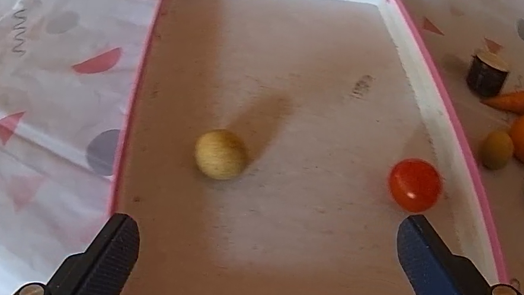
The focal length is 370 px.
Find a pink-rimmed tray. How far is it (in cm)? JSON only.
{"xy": [415, 43], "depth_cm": 25.4}
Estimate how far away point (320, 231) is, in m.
0.183
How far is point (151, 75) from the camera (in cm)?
21.7
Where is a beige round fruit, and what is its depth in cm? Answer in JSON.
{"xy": [219, 155], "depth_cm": 17.9}
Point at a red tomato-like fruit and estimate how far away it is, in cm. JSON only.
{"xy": [415, 184], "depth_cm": 18.3}
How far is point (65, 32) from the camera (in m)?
0.260
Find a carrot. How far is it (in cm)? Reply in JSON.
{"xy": [511, 101], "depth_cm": 26.4}
